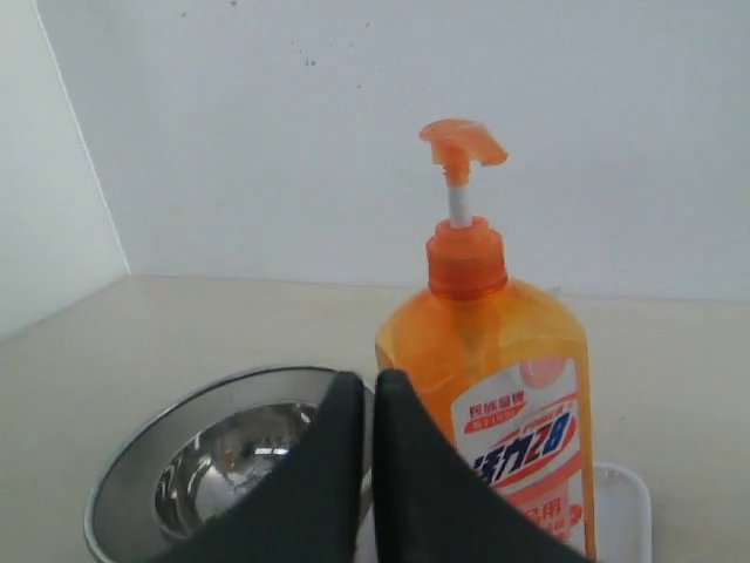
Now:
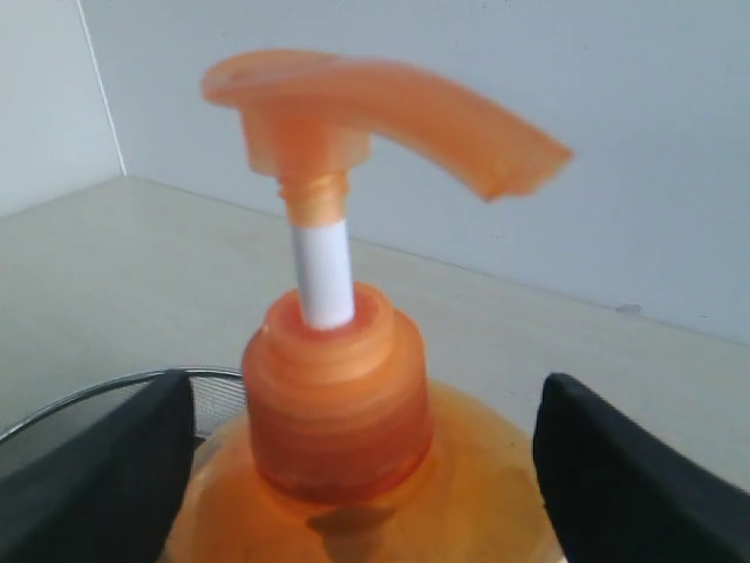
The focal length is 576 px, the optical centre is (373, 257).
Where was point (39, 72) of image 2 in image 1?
[59, 195]
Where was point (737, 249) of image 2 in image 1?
[618, 234]
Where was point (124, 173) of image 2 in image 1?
[129, 273]
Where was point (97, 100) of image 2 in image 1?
[106, 212]
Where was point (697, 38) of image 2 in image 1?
[557, 100]
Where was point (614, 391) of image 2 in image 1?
hidden
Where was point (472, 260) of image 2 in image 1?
hidden
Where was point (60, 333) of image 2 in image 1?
[127, 388]
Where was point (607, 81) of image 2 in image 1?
[506, 136]
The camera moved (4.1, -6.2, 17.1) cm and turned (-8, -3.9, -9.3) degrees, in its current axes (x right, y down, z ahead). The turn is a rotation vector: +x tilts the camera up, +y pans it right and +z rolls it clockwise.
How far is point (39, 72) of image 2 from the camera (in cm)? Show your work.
In image 1: (59, 195)
Lens distortion: small
With the camera's turn undone = (59, 195) rotated by (8, 3.9, 9.3) degrees = (120, 68)
Shift in x = 120 - 39 = 81 px
Pixels from centre = 120 - 373 = -253 px
Depth = (focal length * move right - pixels from centre * move ahead) / shift = (576 * 4.1 - (-253) * 17.1) / 81 = (2361.6 - (-4326.3)) / 81 = 6687.9 / 81 = 82.6 cm
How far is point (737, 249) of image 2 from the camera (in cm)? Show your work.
In image 1: (618, 234)
Lens distortion: small
With the camera's turn undone = (618, 234) rotated by (8, 3.9, 9.3) degrees = (676, 196)
Shift in x = 676 - 737 = -61 px
Pixels from centre = 676 - 373 = 303 px
Depth = (focal length * move right - pixels from centre * move ahead) / shift = (576 * 4.1 - 303 * 17.1) / (-61) = (2361.6 - 5181.3) / (-61) = -2819.7 / (-61) = 46.2 cm
